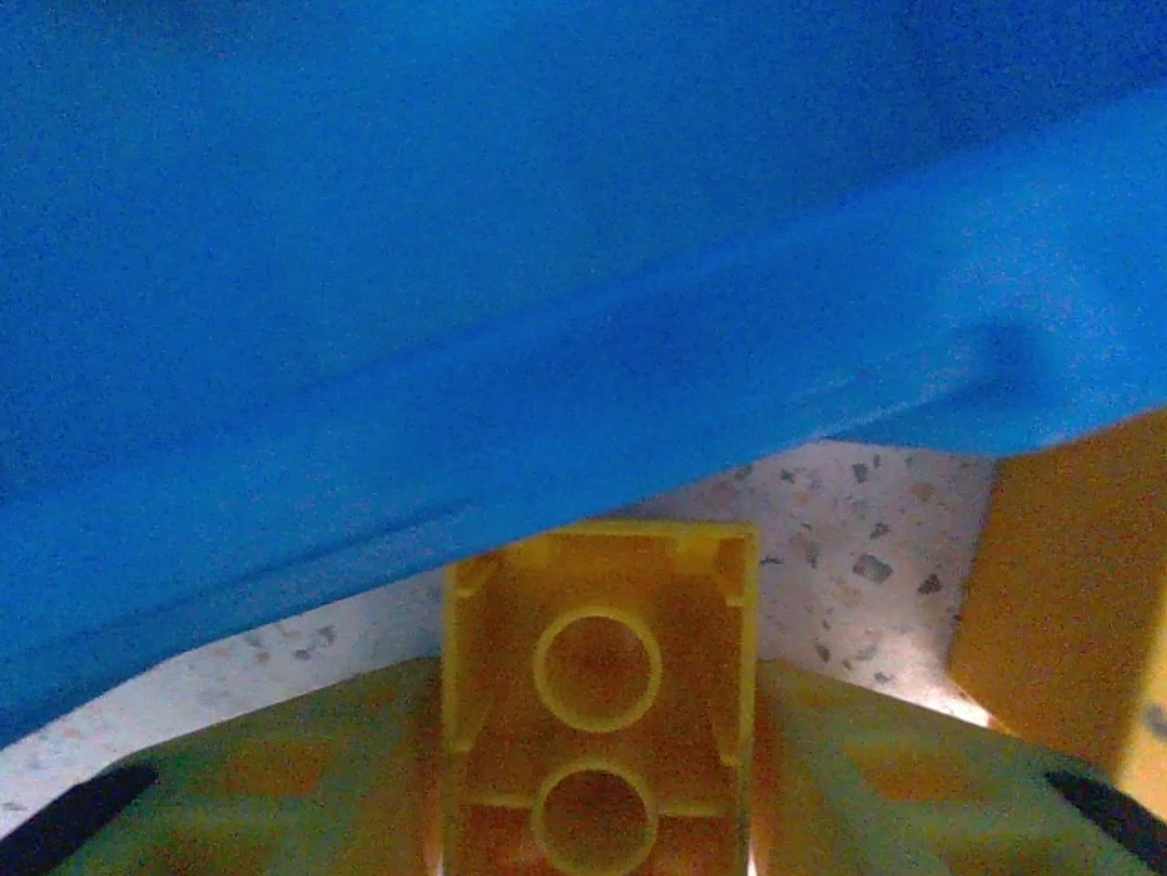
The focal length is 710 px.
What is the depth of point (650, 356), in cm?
3.6
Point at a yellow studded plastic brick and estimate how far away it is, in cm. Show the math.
Location: (597, 694)
Edges: (444, 698), (752, 698)
Size in pixels = 752 − 444 = 308 px
True size ≈ 3.2 cm
Distance from the camera = focal length × true size / size in pixels = 710 × 3.2 / 308 = 7.4 cm
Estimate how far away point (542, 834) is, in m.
0.071
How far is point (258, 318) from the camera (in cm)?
9.1
